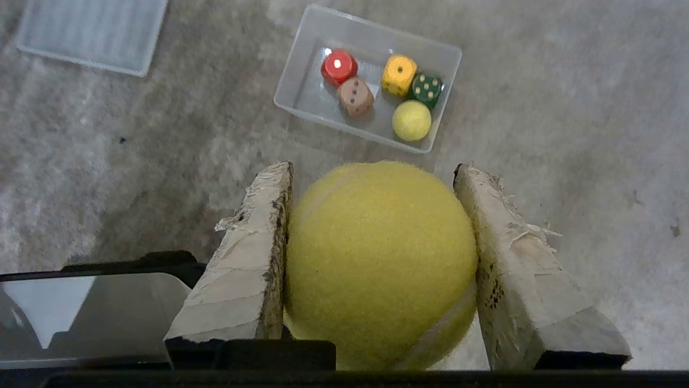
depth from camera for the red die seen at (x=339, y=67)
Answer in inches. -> It's roughly 22.6 inches from the lens.
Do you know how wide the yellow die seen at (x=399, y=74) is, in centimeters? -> I'd say 5.2 centimeters.
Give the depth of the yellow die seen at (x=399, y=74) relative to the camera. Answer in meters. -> Looks like 0.567 meters.
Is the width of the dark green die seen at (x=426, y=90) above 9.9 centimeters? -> No
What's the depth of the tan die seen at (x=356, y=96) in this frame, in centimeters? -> I'd say 57.0 centimeters.
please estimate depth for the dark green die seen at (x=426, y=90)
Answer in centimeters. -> Roughly 56.1 centimeters from the viewpoint.
